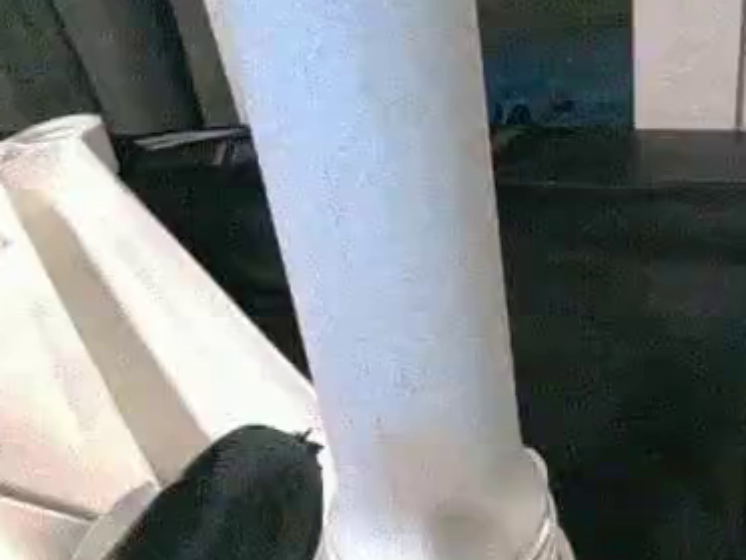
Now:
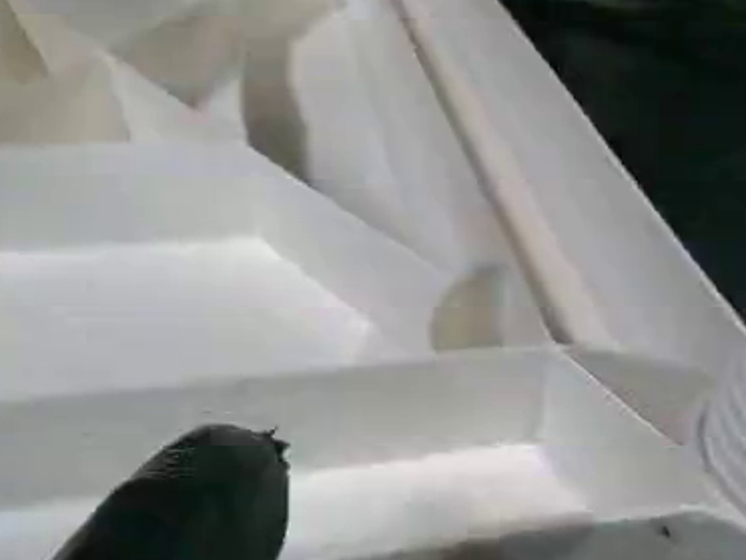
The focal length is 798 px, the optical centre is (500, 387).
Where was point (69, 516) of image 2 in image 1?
out of view
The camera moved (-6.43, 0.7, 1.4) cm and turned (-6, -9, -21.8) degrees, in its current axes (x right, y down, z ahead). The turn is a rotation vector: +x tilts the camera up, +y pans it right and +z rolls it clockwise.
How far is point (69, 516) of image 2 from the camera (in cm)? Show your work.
In image 1: out of view, so can't triangulate
Estimated depth ~ 17.4 cm
